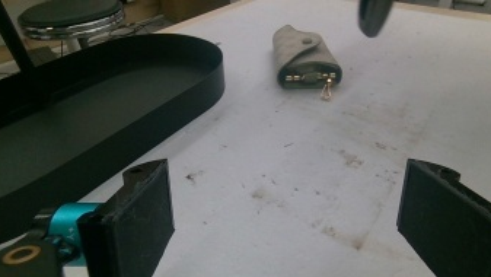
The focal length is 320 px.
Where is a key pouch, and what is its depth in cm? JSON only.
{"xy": [308, 66], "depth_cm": 29.8}
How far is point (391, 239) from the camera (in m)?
0.177
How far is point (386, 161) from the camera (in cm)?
23.0
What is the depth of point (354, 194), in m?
0.204
